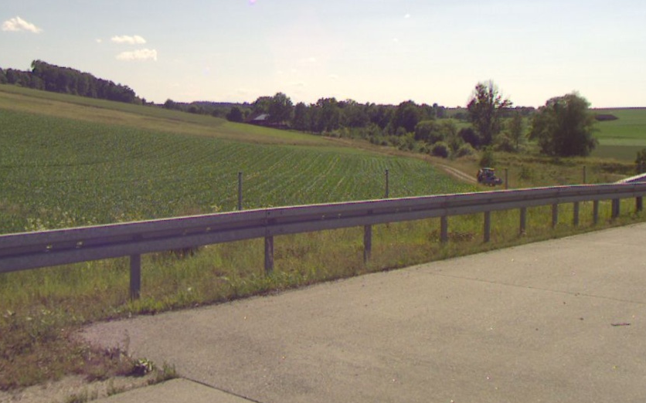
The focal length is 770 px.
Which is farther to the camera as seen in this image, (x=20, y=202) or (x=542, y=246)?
(x=20, y=202)

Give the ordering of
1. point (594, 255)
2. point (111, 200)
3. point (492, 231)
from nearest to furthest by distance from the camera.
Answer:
1. point (594, 255)
2. point (492, 231)
3. point (111, 200)

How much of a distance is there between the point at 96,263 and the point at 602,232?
8.69 metres

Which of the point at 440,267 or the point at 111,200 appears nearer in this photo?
the point at 440,267

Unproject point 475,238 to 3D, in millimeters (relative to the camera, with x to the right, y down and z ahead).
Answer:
(2122, 499, 11963)

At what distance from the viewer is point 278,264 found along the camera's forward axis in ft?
31.8

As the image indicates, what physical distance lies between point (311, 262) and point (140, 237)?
303 centimetres

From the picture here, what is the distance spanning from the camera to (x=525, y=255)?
436 inches

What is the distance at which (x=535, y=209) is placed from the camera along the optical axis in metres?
16.9

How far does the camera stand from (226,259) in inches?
383

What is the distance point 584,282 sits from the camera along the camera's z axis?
29.9ft

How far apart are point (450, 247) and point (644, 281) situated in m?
2.52

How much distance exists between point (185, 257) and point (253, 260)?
1.16 metres

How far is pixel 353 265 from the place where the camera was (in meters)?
9.46

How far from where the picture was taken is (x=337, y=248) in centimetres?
1098

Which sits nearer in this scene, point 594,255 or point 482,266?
point 482,266

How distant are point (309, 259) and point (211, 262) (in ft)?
3.96

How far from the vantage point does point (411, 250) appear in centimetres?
1061

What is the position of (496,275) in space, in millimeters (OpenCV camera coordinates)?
(1869, 776, 9380)

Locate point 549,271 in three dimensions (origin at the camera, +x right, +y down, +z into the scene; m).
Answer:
(2.50, 0.75, 9.70)

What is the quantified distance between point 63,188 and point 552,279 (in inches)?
2372

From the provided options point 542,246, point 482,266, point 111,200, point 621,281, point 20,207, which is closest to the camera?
point 621,281

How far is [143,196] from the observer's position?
65.6 m
